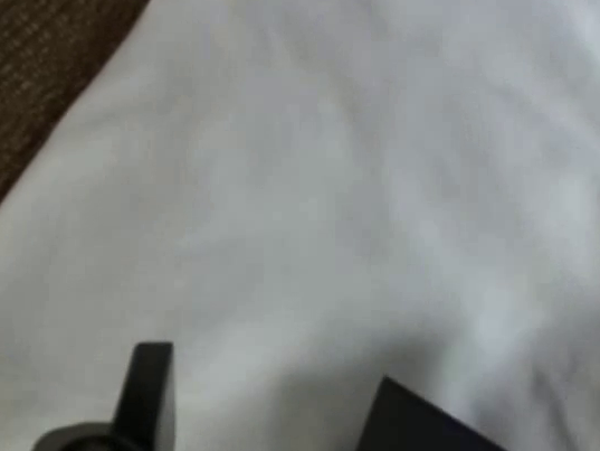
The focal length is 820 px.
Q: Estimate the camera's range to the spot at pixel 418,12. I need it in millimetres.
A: 208 mm
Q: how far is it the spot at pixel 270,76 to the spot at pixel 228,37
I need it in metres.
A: 0.015 m
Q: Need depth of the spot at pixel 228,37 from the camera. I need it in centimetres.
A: 20.7 cm
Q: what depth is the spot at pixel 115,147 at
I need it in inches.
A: 8.1 in
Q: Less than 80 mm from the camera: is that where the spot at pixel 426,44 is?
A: No
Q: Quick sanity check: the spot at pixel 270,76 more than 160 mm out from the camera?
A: Yes
